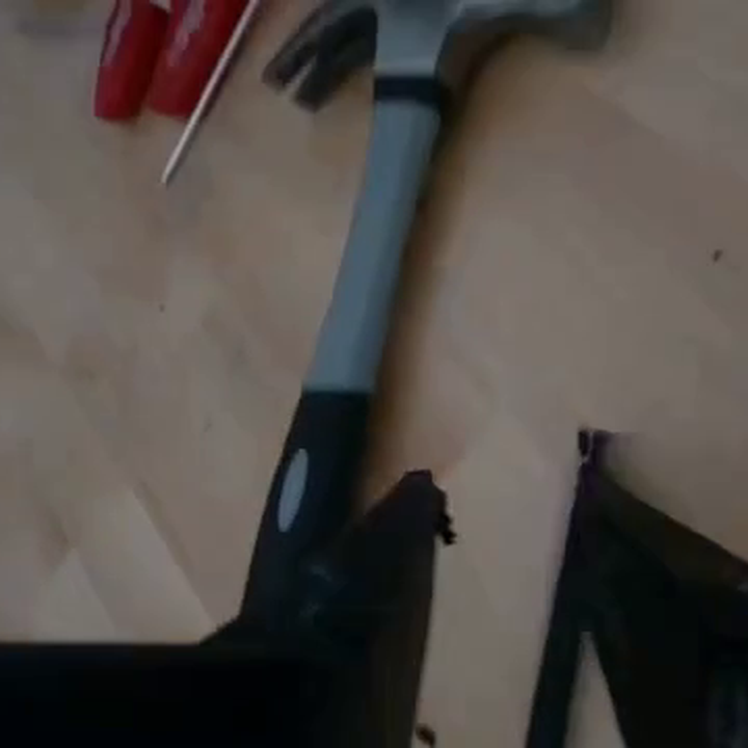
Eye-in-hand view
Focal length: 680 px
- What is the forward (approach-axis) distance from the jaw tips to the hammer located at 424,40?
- 119 mm.
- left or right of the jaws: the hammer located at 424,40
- Left for the hammer located at 424,40.
